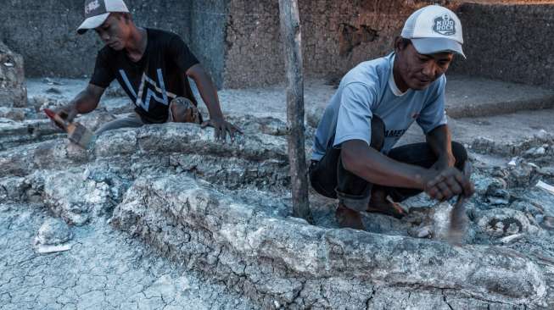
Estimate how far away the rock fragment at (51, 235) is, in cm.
245.3
